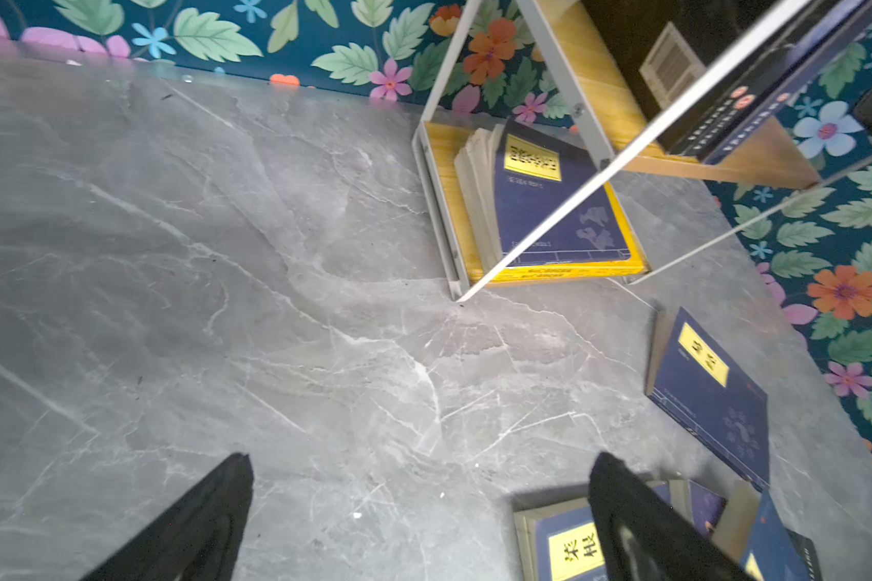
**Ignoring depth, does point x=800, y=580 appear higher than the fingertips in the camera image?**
no

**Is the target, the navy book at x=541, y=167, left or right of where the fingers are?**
right

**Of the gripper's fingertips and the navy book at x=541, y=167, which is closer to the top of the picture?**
the navy book at x=541, y=167

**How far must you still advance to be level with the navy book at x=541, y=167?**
0.305 m

